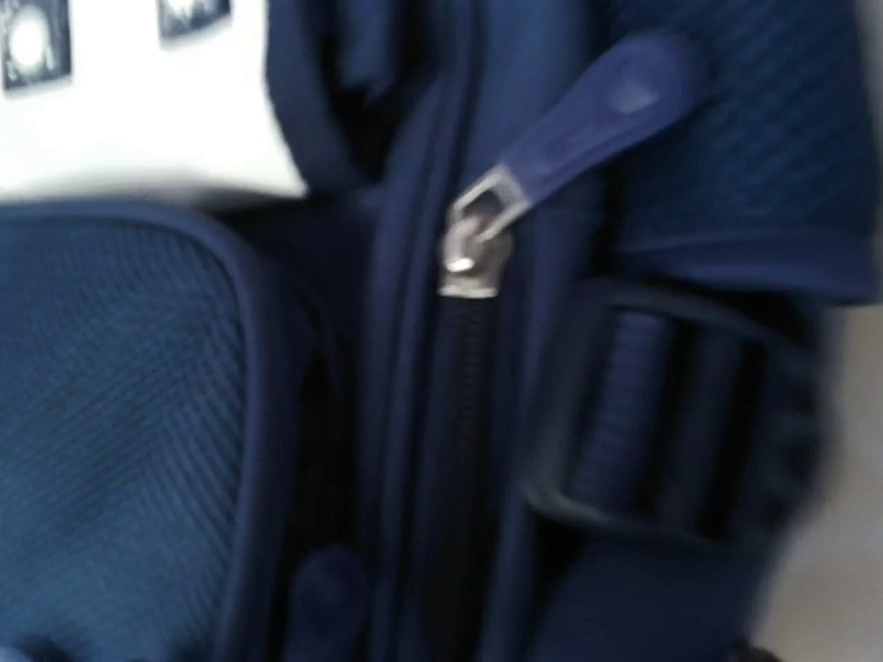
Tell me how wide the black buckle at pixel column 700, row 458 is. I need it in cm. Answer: Around 4.0 cm across.
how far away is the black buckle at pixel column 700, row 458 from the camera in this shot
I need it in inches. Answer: Looks like 3.4 in.
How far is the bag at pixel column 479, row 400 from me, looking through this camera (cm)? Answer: 11.5 cm.
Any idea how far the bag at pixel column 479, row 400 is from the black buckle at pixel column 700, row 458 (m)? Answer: Estimated: 0.040 m.
